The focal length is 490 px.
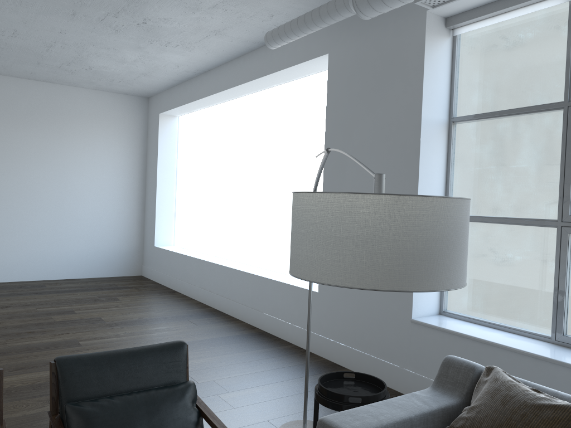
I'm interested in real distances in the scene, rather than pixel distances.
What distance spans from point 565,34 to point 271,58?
1338 centimetres

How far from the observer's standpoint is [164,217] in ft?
28.3

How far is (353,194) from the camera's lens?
1038 millimetres

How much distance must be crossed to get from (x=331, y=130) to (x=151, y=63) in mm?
3207

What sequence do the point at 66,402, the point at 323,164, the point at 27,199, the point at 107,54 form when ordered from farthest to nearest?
the point at 27,199 > the point at 107,54 > the point at 323,164 > the point at 66,402

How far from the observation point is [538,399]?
1995 mm

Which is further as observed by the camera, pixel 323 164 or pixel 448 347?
pixel 448 347

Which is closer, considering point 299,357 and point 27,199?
point 299,357

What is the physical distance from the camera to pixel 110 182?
8.64 metres

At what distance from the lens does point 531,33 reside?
1493 centimetres

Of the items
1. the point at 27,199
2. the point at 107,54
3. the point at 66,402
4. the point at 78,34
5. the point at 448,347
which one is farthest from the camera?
the point at 27,199

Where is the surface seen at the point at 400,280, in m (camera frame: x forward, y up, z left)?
(1.02, -0.14, -0.24)

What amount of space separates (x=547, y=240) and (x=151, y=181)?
11893mm

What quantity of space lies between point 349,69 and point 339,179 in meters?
0.99

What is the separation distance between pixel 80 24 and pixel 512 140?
13.0 meters

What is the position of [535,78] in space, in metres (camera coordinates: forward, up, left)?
(15.26, 4.19, -7.72)

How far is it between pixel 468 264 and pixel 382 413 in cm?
1311

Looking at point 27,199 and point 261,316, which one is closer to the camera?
point 261,316

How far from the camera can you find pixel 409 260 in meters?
1.02

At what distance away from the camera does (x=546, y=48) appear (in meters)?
15.4

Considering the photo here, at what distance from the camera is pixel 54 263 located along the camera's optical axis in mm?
8183

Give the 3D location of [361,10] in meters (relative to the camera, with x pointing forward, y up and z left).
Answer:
(3.34, 1.38, -0.51)

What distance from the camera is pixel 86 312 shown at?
6002 mm
